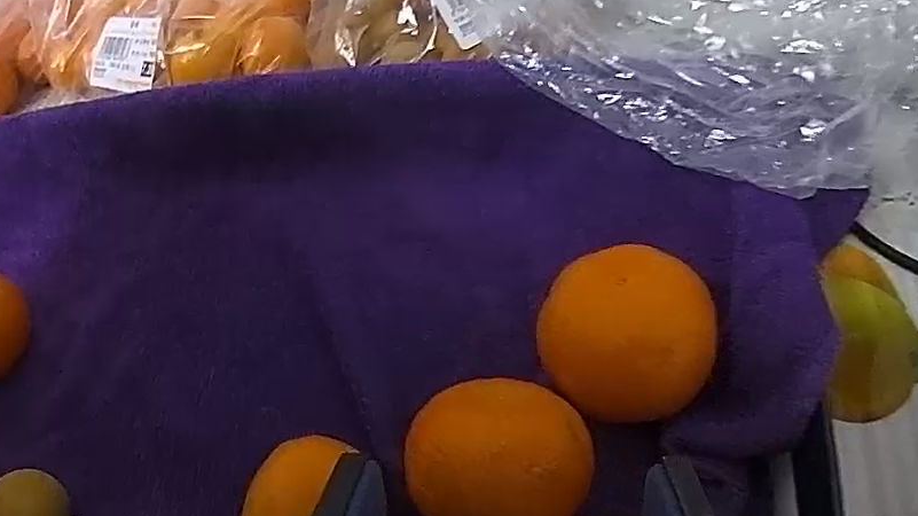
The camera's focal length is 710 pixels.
Between the purple towel near (242, 265) and the image centre, which has the larger pixel x-coordinate, the object or the centre?
a) the object
b) the centre
b
Does moving the purple towel near (242, 265) to the image centre require decreasing its x-coordinate?
a) no
b) yes
a
If the orange near (629, 317) were slid sideways to the farther side edge of the photo, which edge would it reach, right or left?
a) left
b) right
a
